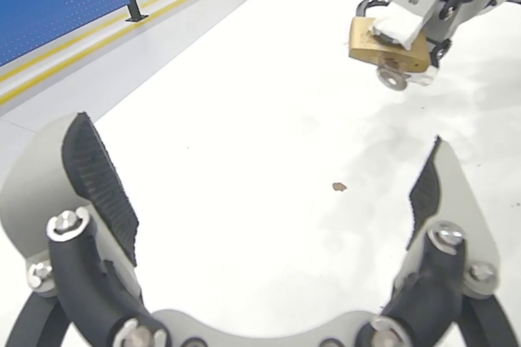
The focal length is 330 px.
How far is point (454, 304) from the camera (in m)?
0.068
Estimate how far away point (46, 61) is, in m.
2.136
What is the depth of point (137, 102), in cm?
49.6
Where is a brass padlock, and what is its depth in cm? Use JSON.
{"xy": [364, 46], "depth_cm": 18.2}
